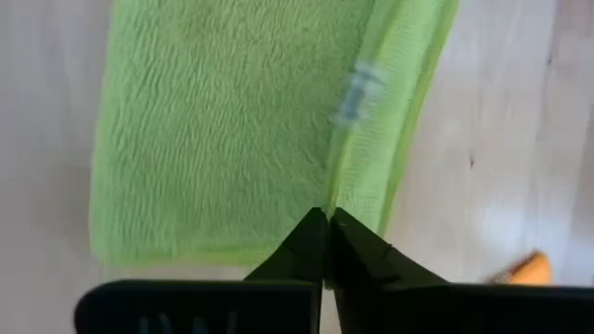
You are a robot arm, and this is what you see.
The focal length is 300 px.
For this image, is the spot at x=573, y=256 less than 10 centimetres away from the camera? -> Nope
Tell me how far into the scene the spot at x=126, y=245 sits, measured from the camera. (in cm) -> 11.6
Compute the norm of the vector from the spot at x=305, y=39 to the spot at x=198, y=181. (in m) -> 0.073
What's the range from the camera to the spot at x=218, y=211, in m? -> 0.126
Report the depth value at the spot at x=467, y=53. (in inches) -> 6.1
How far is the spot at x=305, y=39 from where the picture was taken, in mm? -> 124
